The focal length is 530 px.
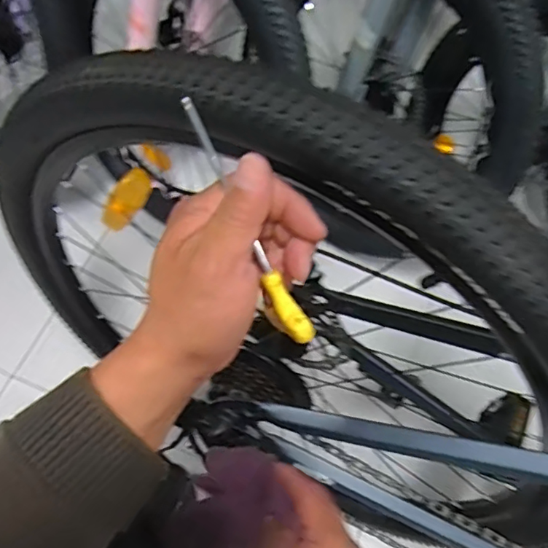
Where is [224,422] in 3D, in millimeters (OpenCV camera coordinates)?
(-47, 140, 502)

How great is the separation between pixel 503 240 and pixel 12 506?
0.280m

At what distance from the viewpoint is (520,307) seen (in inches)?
11.69

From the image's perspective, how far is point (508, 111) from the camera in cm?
66.0

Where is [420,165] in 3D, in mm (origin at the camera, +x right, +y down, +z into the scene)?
(94, -69, 341)

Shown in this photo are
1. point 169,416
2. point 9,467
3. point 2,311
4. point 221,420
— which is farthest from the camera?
point 2,311

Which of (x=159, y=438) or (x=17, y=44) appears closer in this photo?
(x=159, y=438)

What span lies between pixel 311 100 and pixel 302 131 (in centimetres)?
2.2

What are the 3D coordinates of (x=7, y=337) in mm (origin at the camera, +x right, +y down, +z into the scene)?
(-860, 203, 1720)

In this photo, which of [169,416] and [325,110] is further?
[325,110]

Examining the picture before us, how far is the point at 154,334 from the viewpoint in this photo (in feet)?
0.898

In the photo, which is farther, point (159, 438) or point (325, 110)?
point (325, 110)

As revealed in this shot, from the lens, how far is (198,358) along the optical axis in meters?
0.277

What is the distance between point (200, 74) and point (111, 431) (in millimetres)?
676

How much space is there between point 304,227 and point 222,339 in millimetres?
73

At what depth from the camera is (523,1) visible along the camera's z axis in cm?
61.1

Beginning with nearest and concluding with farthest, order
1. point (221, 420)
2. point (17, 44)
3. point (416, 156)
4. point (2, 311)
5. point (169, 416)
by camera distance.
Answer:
1. point (169, 416)
2. point (416, 156)
3. point (221, 420)
4. point (17, 44)
5. point (2, 311)

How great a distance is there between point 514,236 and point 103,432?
0.236 metres

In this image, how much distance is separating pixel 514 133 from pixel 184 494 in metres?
0.575

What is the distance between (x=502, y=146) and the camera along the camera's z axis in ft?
2.242

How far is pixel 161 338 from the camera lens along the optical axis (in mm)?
271

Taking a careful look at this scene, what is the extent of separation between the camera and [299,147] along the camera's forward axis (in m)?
0.359

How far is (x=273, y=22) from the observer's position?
626mm
